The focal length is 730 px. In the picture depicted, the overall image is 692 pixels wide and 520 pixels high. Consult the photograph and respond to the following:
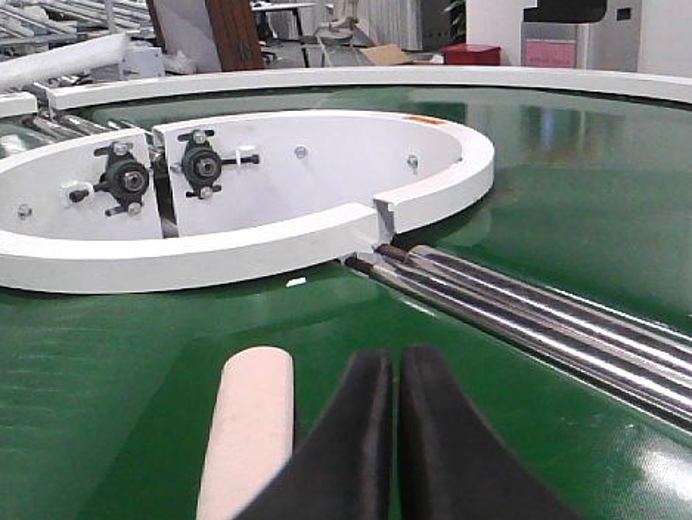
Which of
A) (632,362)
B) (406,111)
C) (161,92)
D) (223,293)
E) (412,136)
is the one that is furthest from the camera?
(161,92)

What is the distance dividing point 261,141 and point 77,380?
2.297ft

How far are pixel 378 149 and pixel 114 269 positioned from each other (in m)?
0.572

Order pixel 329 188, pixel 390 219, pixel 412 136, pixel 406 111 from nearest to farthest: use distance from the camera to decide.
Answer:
pixel 390 219 < pixel 412 136 < pixel 329 188 < pixel 406 111

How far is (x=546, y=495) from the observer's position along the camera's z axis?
74mm

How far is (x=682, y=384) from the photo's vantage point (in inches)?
17.59

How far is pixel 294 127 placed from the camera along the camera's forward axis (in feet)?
3.776

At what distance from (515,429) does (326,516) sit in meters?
0.370

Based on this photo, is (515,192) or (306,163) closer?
(515,192)

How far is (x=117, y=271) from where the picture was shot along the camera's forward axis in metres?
0.618

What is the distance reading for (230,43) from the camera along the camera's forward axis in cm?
206.4

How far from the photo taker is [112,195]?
1052 millimetres

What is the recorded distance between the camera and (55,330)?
579 mm

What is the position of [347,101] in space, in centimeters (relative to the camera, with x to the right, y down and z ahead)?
(0.3, -33.2, 150.1)

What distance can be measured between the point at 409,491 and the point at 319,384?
1.268ft

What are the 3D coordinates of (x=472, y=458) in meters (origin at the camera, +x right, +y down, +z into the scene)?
(0.014, 0.022, 0.083)

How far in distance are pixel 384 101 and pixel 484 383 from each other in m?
1.085

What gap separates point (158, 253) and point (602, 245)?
1.311 ft

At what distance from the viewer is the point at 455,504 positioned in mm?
74

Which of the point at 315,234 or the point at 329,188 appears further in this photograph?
the point at 329,188

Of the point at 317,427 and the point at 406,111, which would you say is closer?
the point at 317,427

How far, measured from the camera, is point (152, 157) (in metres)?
1.091

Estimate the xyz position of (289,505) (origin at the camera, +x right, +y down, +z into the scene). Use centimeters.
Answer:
(-0.6, 2.5, 7.5)
